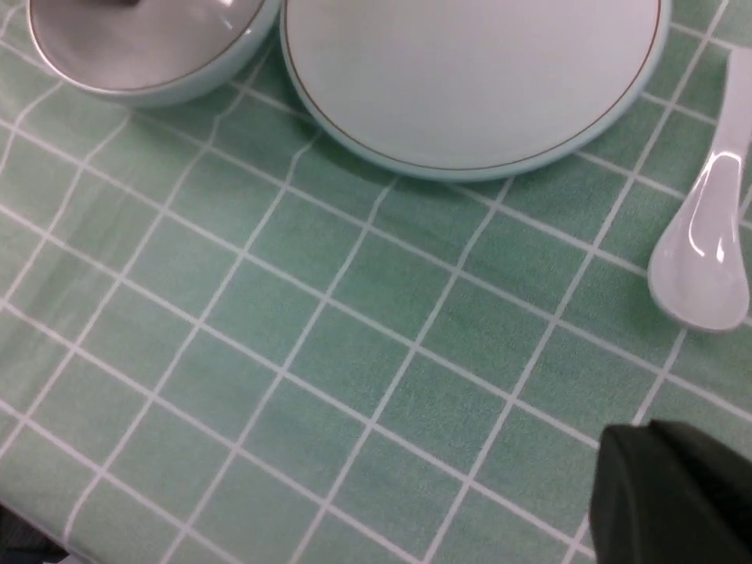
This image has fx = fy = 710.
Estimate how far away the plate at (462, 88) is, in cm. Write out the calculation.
Real size ≈ 16.0 cm
Edge pixels: (298, 90), (640, 90)
Size in the image = 640 − 298 = 342 px
Distance = focal length × real size / size in the image = 710 × 16.0 / 342 = 33.2 cm
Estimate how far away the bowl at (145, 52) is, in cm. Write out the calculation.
Real size ≈ 10.8 cm
Edge pixels: (40, 53), (254, 53)
Size in the image = 254 − 40 = 214 px
Distance = focal length × real size / size in the image = 710 × 10.8 / 214 = 35.8 cm
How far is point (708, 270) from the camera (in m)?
0.296
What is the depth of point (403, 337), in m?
0.320
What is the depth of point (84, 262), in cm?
35.1
